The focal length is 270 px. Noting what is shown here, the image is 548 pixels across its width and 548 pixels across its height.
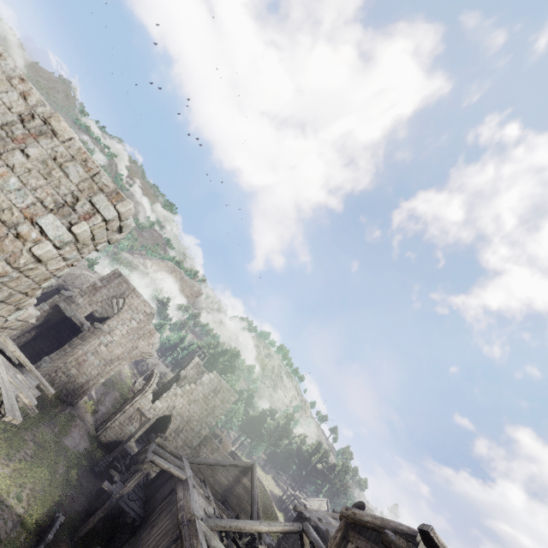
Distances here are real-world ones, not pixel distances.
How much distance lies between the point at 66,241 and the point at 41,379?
6.42m

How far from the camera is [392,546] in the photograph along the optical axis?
20.3 feet

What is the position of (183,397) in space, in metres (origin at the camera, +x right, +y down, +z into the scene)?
(-9.34, 12.79, 28.33)

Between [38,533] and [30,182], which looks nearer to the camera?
[30,182]

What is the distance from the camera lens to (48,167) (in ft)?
21.4

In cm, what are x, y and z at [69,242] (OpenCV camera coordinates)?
(-489, -75, 656)

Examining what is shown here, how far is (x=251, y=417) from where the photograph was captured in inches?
2472

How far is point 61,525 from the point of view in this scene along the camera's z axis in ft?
47.8

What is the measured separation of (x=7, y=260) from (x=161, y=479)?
20246 millimetres

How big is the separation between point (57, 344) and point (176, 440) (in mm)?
14363

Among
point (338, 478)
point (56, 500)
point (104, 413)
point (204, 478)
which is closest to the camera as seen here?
point (56, 500)

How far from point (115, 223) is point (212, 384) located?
26267mm

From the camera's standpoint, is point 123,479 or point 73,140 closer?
point 73,140

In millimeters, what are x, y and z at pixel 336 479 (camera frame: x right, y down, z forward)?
(15633, 51642, 69000)

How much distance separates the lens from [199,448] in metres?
28.7

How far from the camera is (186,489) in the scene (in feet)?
50.8

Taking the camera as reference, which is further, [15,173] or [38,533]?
[38,533]

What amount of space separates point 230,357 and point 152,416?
49.4 m

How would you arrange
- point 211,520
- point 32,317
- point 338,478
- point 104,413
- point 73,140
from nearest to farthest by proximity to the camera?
point 73,140, point 32,317, point 211,520, point 104,413, point 338,478

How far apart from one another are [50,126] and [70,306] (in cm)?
2210

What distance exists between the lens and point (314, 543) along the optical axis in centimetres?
1261

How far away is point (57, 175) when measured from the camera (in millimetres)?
6590

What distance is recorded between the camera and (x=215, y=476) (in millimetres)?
21297
